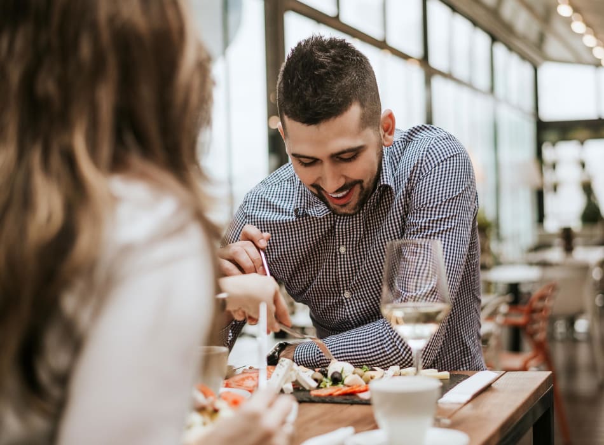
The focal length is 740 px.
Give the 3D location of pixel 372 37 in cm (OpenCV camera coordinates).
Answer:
(68, -179, 719)

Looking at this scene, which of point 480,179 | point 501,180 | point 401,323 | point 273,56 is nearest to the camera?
point 401,323

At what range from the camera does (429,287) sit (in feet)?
3.68

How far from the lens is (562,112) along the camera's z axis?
15.3 meters

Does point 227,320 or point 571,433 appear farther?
point 571,433

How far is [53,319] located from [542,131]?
15.8 metres

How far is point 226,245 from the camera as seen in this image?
1.77 metres

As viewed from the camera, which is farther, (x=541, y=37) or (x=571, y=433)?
(x=541, y=37)

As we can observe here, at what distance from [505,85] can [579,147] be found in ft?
9.01

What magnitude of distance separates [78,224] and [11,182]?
0.08 metres

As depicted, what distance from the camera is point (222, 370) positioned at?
4.00ft

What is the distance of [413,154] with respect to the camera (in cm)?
190

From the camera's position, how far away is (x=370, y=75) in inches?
71.0

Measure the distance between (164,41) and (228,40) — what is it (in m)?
4.34

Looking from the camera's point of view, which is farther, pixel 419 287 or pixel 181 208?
pixel 419 287

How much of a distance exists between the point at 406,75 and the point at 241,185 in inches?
148

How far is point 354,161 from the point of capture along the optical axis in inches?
67.6

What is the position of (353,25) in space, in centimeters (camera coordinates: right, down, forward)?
(47, -180, 676)

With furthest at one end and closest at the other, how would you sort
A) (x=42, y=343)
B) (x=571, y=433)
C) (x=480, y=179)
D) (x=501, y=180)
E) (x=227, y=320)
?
(x=501, y=180) → (x=480, y=179) → (x=571, y=433) → (x=227, y=320) → (x=42, y=343)

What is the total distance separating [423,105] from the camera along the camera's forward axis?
8.66 m

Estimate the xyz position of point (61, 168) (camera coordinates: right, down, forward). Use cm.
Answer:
(-22, -5, 67)

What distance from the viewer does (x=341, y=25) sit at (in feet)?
21.2

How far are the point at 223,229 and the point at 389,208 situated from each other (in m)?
1.08
